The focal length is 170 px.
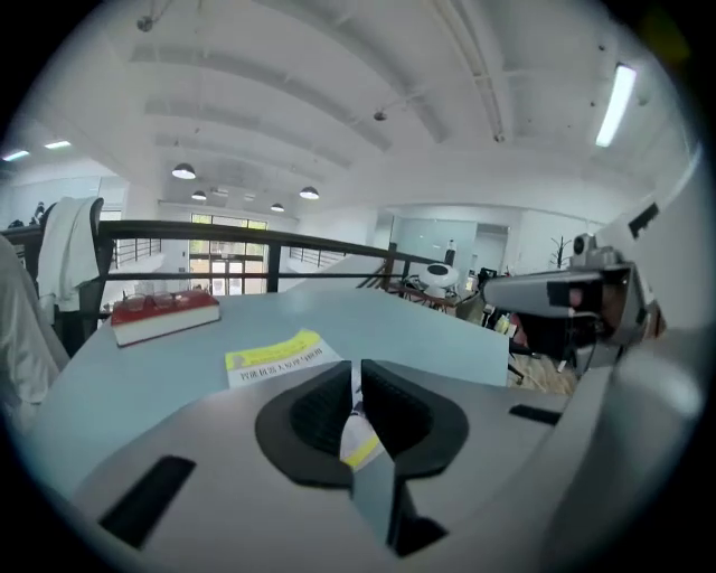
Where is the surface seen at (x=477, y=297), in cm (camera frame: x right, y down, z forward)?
(114.1, 14.4, 139.7)

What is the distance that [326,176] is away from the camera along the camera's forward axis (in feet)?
16.79

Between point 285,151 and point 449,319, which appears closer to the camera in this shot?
point 449,319

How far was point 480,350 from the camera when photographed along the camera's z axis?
432 millimetres

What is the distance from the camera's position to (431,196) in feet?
10.44

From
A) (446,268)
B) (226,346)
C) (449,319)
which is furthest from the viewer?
(446,268)

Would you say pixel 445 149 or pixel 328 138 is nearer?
pixel 445 149

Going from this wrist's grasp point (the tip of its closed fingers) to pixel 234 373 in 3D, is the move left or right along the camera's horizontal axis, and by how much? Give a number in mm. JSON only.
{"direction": "left", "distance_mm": 200}

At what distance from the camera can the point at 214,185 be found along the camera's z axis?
12.736 ft

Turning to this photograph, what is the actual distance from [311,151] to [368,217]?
2335 millimetres

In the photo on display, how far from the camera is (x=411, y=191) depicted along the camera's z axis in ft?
11.41

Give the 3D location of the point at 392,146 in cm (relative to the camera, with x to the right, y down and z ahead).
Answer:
(86.6, -332.8, 342.1)

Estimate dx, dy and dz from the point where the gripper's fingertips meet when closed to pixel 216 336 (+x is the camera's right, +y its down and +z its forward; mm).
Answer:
(-332, 72, 204)

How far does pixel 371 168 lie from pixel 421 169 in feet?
4.79

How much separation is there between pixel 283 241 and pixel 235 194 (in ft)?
18.77

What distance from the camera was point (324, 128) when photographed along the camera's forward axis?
2.94 m

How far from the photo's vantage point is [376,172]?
4039 millimetres

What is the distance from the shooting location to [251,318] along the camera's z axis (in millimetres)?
438

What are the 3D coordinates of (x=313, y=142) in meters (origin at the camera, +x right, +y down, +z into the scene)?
(-1.087, -3.543, 3.496)

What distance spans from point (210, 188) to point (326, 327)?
250.04 inches

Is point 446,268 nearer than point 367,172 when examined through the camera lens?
Yes

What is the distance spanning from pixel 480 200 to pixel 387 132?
2427mm

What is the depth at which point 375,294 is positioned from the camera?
3.146ft

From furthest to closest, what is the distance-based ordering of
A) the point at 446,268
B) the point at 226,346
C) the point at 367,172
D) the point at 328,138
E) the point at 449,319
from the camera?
the point at 367,172
the point at 328,138
the point at 446,268
the point at 449,319
the point at 226,346

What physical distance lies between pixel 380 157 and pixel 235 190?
462.2 centimetres

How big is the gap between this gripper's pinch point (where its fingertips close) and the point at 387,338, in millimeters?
380

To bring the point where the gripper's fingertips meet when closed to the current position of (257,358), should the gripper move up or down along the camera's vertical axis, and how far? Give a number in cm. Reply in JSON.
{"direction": "down", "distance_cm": 8.5}
